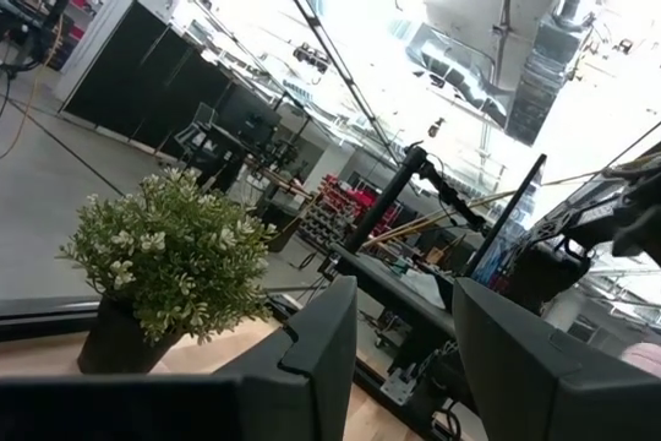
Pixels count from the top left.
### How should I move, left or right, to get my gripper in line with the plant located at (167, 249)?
left

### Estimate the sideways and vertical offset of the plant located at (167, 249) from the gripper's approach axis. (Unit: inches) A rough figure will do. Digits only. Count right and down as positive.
-8, 3

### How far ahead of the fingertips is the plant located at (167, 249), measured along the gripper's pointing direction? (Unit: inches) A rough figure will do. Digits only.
9

